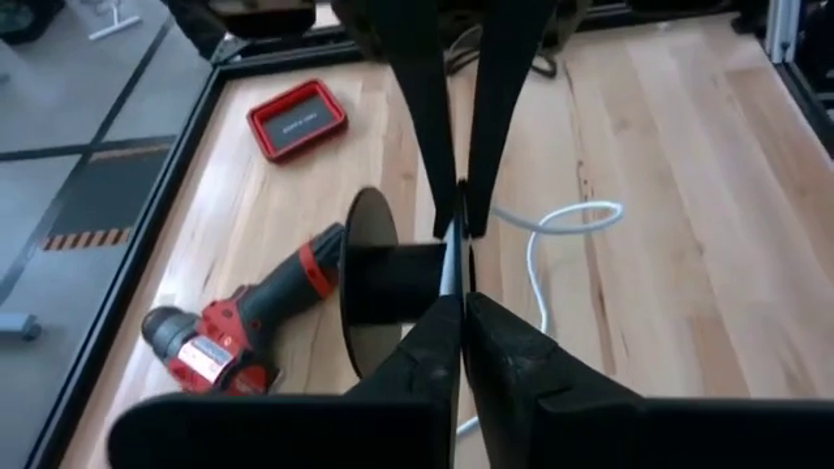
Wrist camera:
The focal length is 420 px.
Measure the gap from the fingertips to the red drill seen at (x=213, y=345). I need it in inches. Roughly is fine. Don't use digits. Twelve inches
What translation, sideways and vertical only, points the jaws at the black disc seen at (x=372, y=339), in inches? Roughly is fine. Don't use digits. One inch to the left, one inch down
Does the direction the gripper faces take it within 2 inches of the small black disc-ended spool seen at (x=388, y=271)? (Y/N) Y
